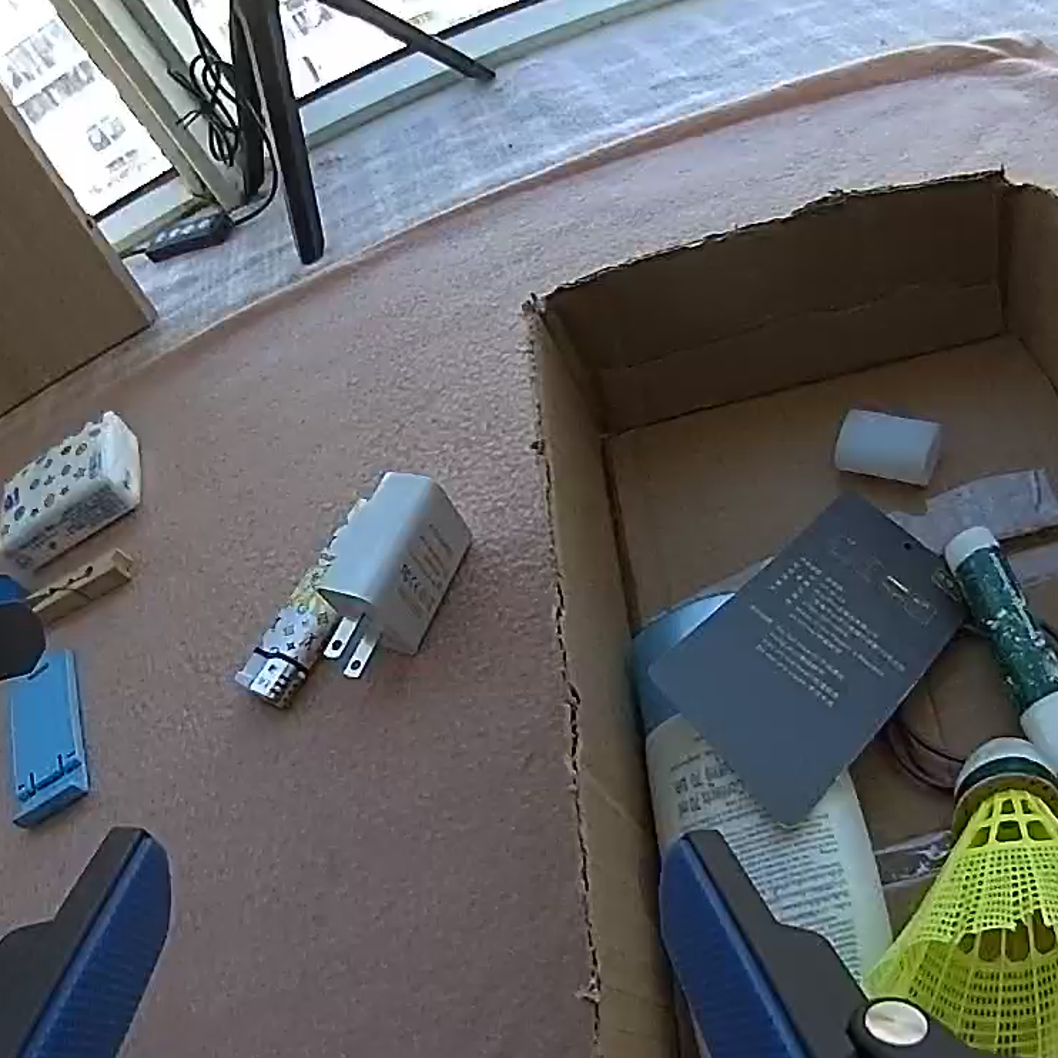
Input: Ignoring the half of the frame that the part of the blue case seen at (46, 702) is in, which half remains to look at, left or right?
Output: Right
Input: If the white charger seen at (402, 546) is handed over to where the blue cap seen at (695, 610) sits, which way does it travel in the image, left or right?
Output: Right
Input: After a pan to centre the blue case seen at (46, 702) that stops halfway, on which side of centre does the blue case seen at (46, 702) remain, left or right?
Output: Left
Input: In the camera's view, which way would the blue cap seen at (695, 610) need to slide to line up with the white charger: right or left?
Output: Left
